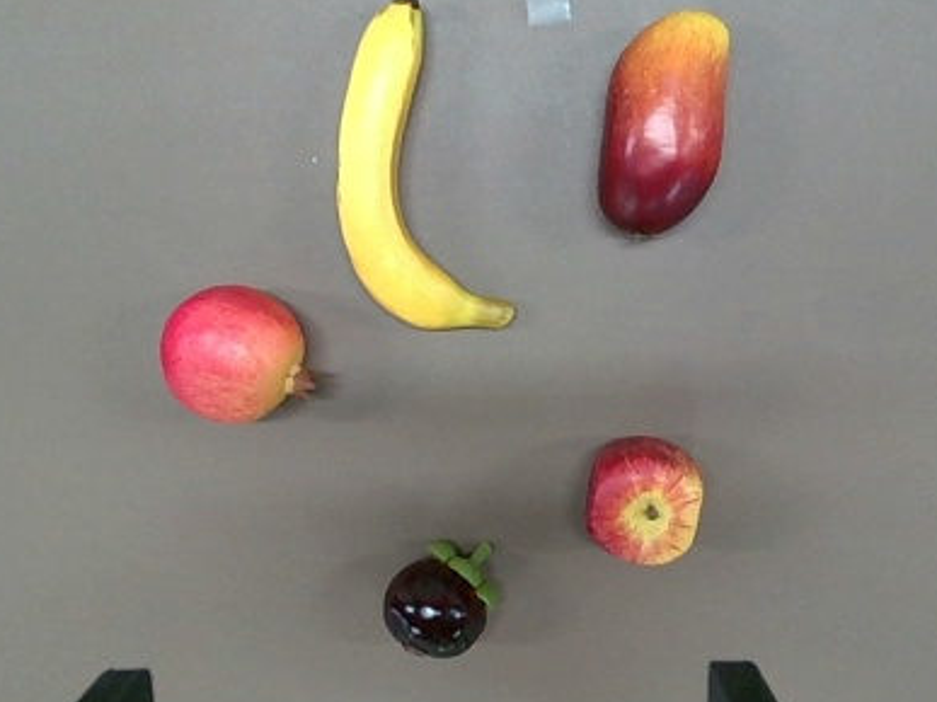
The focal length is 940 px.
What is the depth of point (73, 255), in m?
0.562
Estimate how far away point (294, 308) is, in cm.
56.2
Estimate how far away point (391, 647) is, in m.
0.596
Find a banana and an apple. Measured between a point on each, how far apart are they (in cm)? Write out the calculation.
Banana: at (381, 177), depth ≈ 51.9 cm
Apple: at (645, 499), depth ≈ 50.8 cm
Difference in the image plane ≈ 22.7 cm
Depth difference = 51.9 - 50.8 = 1.1 cm
Straight-line distance = sqrt(difference in the image plane^2 + depth difference^2) = sqrt(22.7^2 + 1.1^2) = 22.7 cm
